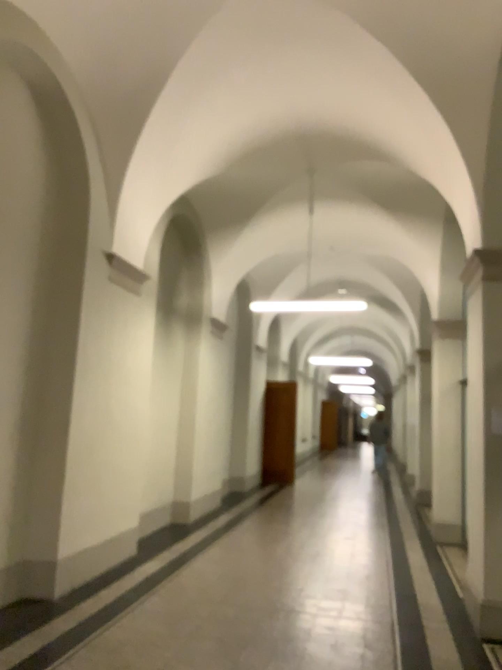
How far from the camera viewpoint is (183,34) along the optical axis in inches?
193

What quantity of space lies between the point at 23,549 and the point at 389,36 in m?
5.04

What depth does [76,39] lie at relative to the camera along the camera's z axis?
14.8ft

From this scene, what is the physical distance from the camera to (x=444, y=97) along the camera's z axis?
183 inches

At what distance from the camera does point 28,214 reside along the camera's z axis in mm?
4742

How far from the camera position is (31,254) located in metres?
4.80

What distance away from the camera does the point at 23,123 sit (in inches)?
182

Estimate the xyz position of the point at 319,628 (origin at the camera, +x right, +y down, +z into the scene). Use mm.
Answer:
(506, 2230, 4320)

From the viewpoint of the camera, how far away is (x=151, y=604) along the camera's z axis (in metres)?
4.61

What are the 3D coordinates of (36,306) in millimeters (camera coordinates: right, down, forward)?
(-1862, -232, 4934)

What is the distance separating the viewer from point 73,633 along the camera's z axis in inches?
156

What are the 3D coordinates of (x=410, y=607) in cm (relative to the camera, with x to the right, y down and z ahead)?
(130, 225, 469)

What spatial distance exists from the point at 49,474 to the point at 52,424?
1.35 ft

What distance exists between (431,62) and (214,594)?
4720 mm

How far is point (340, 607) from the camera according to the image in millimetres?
4719
